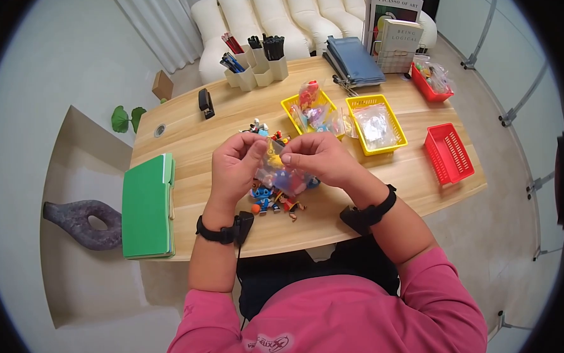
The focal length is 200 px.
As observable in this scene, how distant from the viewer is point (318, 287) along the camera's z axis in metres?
0.355

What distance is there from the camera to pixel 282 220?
423 mm

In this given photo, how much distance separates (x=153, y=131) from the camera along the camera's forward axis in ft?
1.975

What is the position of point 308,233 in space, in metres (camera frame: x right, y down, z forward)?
(0.057, 0.122, 0.406)

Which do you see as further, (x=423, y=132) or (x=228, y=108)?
(x=228, y=108)

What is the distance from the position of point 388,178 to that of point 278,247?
30.9 centimetres

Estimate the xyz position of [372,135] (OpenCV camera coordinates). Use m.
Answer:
(0.211, -0.095, 0.413)

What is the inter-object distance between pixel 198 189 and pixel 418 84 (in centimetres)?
77.7

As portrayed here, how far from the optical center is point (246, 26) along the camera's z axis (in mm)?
1429

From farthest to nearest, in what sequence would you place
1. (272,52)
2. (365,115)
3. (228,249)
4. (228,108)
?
(228,108) → (272,52) → (365,115) → (228,249)

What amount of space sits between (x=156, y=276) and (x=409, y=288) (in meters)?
1.591

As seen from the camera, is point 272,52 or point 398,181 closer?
point 398,181

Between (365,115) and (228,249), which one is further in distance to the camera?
(365,115)

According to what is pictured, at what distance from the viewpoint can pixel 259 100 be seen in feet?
1.819

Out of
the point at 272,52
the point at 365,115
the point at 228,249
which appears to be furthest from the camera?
the point at 272,52

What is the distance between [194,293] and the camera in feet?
1.064

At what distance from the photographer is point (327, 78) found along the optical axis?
54.9cm

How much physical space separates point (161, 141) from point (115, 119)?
2.671 feet

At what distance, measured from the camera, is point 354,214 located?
36.2 centimetres

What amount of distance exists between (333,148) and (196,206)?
1.268ft

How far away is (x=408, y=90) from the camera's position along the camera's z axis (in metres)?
0.499

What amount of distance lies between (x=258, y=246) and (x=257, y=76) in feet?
1.589

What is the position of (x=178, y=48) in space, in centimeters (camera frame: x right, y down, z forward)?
(-115.5, -146.5, 162.5)
